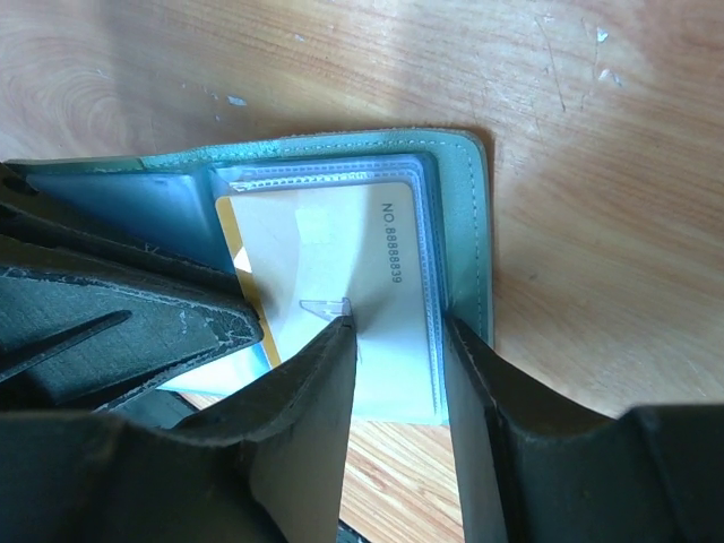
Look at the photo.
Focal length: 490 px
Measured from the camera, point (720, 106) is 85 mm away.
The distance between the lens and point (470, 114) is 116 mm.
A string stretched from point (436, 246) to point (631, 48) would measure 63 mm.
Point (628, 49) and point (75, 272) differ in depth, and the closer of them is point (628, 49).
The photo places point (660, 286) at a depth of 106 mm.
